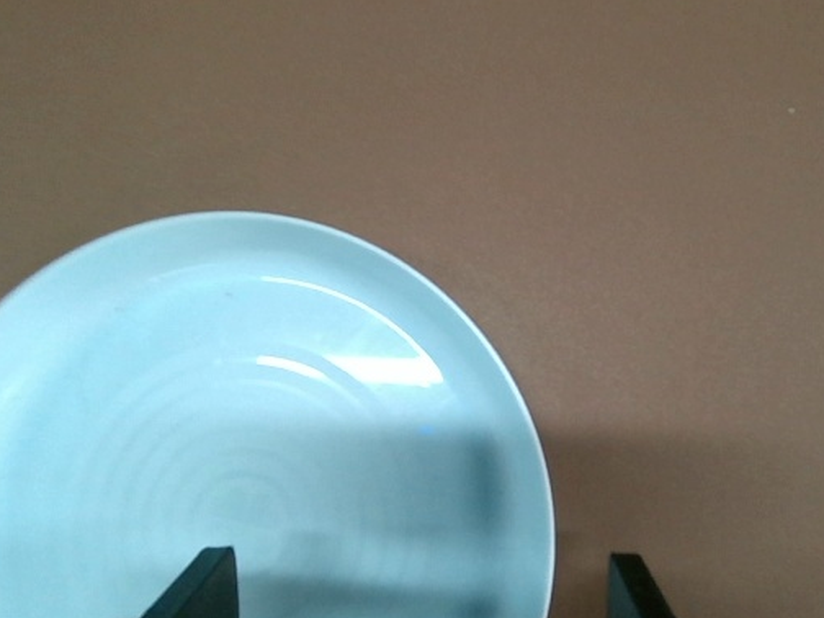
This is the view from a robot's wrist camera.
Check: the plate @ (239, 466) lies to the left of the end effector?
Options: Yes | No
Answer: Yes
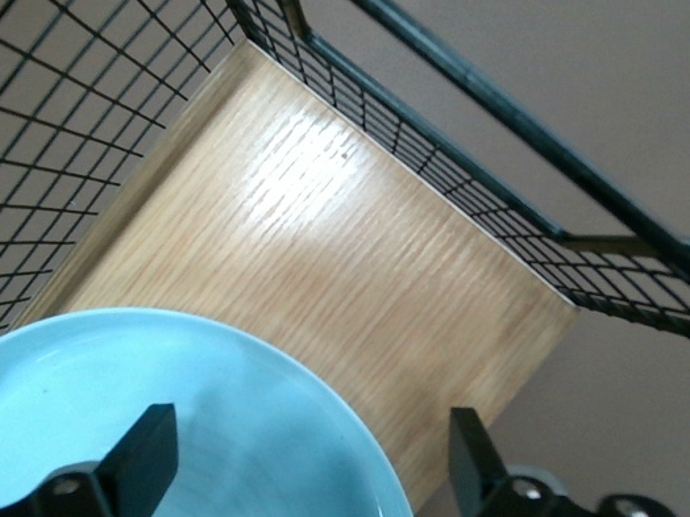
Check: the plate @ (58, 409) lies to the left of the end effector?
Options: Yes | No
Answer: Yes
